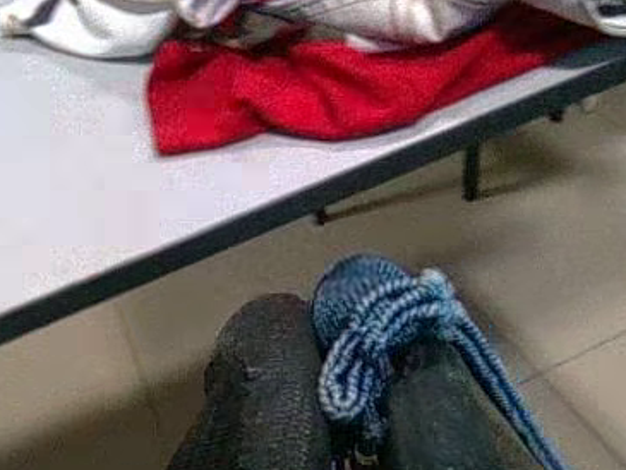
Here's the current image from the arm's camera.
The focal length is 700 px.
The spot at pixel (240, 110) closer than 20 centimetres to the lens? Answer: no
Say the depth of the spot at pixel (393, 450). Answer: around 6 centimetres
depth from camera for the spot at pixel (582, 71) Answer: around 36 centimetres
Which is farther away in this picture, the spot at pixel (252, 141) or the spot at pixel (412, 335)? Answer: the spot at pixel (252, 141)
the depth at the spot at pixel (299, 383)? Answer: around 7 centimetres
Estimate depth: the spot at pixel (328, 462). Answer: around 6 centimetres
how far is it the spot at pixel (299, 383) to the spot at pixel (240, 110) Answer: around 30 centimetres
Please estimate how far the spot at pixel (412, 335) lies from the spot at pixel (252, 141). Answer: around 29 centimetres
